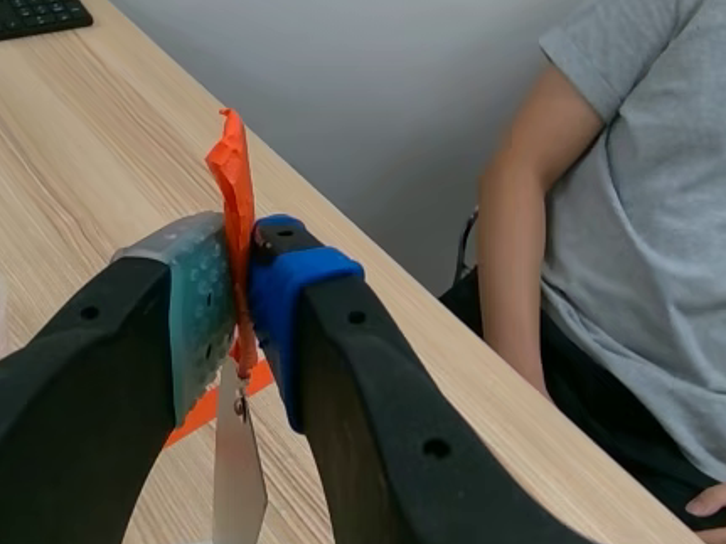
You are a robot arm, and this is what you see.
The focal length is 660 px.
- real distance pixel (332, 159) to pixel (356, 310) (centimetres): 99.7
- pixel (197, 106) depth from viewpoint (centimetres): 68.5
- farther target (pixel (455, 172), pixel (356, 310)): pixel (455, 172)
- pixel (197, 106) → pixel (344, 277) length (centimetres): 63.3
